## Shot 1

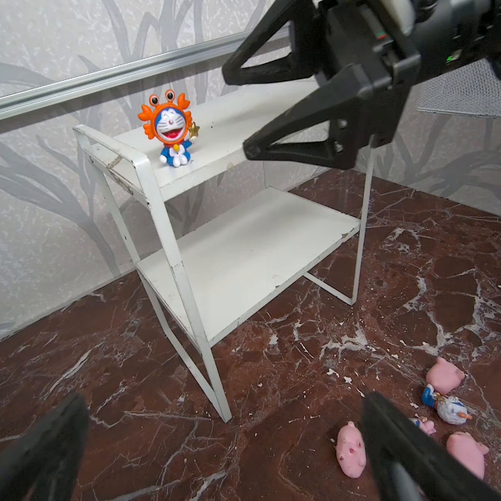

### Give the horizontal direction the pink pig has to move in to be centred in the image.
left

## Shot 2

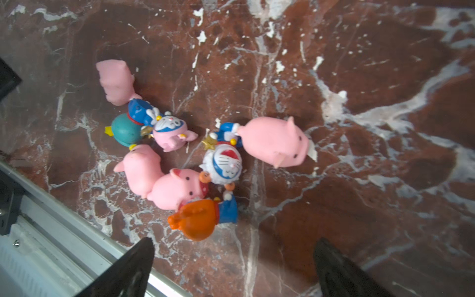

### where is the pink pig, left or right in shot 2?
left

